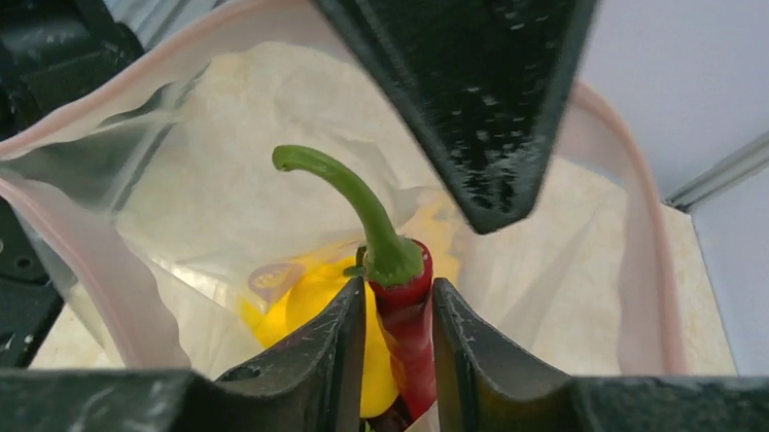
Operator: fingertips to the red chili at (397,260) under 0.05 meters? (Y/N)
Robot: Y.
